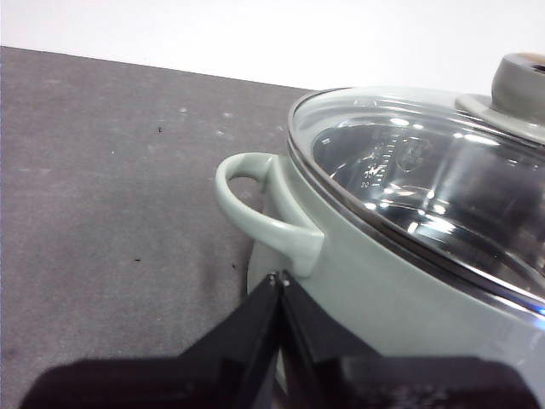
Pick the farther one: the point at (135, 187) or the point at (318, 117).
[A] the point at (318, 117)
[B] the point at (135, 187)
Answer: [B]
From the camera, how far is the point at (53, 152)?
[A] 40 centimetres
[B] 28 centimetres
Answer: [A]
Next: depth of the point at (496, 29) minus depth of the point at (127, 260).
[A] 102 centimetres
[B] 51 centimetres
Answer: [B]
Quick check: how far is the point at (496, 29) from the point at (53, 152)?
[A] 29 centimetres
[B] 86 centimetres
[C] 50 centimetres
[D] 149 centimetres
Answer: [B]
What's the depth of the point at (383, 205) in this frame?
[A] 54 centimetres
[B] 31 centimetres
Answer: [B]
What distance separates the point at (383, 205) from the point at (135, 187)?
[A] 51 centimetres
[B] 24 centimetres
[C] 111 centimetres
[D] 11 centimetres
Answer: [B]
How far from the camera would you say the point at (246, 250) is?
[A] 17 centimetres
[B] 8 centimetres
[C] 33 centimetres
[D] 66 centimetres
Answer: [C]
